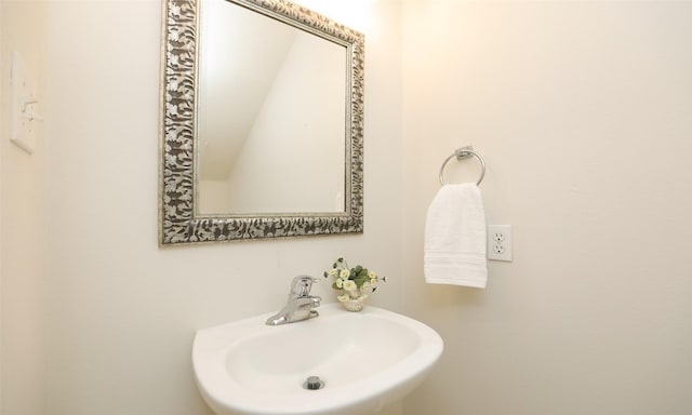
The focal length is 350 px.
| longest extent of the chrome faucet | 14.1 cm. |
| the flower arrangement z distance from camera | 91.4 cm. |
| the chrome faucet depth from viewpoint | 82.0 cm. |
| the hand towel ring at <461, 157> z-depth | 97.4 cm. |
